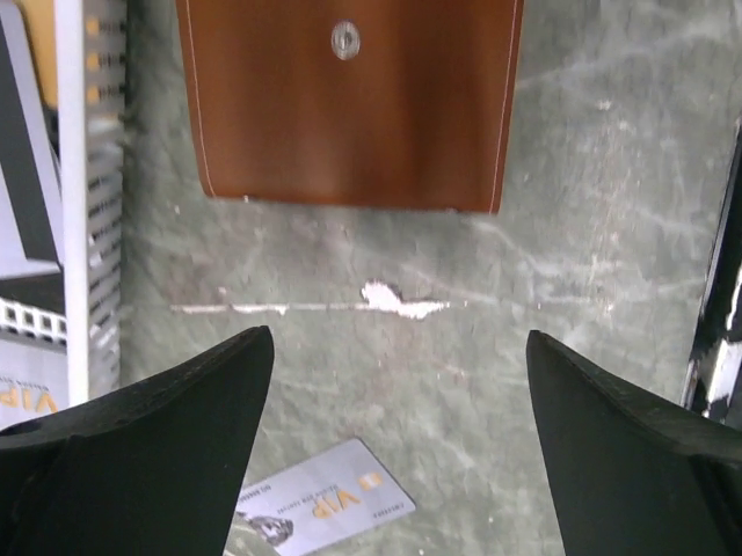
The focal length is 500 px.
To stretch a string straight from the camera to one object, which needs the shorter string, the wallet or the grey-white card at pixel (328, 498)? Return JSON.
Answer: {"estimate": "the wallet"}
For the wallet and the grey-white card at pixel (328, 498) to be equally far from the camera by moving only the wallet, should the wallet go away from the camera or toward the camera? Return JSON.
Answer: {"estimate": "away from the camera"}
